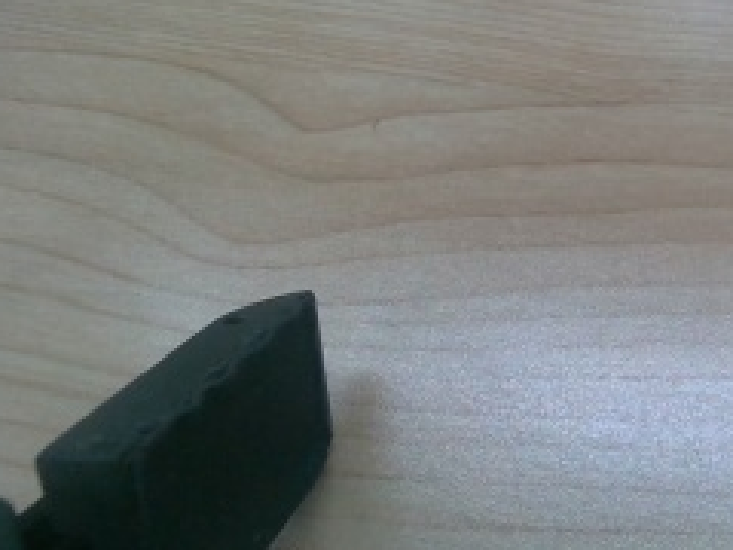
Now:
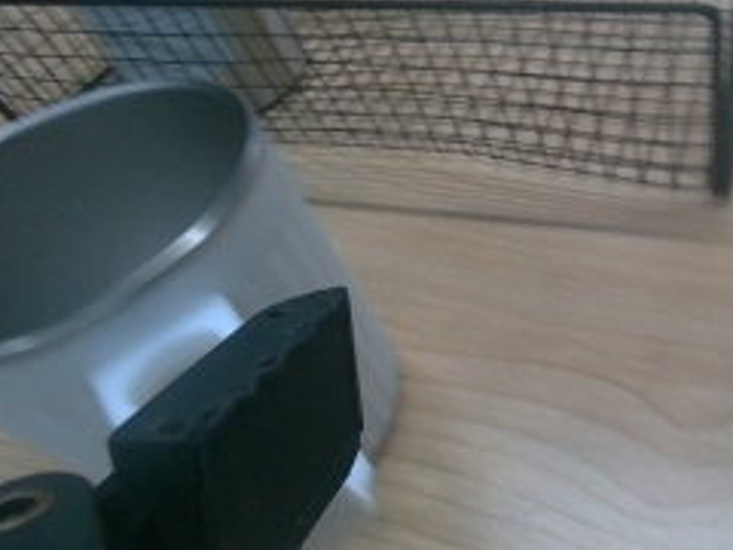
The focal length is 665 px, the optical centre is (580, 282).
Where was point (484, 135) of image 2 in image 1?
out of view
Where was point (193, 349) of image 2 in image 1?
out of view
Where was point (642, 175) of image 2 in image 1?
out of view
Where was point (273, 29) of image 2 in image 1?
out of view
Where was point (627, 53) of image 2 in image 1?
out of view
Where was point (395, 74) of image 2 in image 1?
out of view
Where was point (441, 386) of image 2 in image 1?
out of view
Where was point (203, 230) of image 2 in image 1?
out of view
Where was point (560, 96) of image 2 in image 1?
out of view
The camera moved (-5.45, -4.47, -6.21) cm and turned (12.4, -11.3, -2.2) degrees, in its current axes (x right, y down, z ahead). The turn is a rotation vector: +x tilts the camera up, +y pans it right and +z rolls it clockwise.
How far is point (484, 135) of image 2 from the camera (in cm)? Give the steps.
In image 1: out of view, so can't triangulate
Depth by eye ~ 29.7 cm
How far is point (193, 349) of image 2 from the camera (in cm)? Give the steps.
In image 1: out of view, so can't triangulate
Depth by eye ~ 12.6 cm
